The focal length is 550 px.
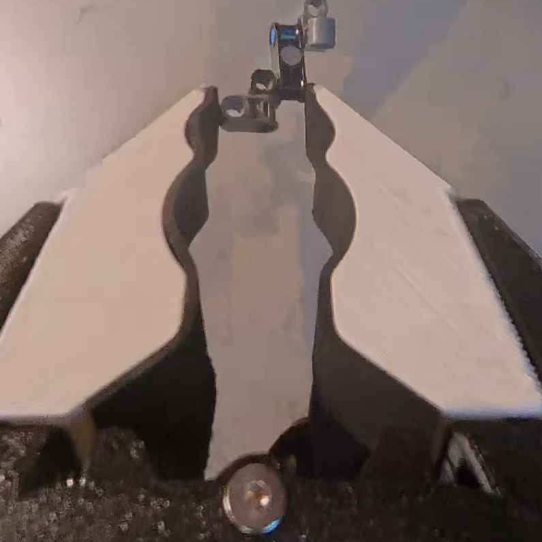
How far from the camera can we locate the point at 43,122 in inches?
8.25

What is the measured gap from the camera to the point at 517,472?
6.4cm

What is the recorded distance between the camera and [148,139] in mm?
109

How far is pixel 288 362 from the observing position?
0.18m

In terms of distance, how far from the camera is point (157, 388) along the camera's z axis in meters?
0.07

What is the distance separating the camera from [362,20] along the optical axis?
0.651 feet

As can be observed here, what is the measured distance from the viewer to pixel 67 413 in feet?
0.22
